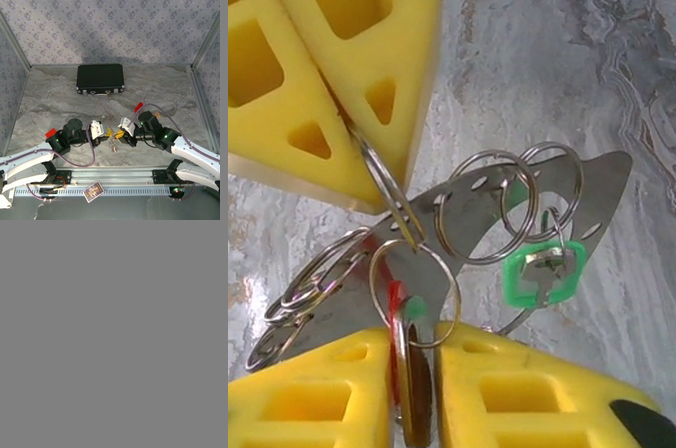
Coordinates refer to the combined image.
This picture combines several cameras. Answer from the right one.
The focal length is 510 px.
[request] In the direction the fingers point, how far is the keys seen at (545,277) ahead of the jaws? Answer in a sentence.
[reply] The remaining forward travel before the fingers are even with the keys seen at (545,277) is 3.5 cm.
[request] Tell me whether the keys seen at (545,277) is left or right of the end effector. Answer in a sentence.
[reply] To bring the tool in line with the keys seen at (545,277), nudge it right.
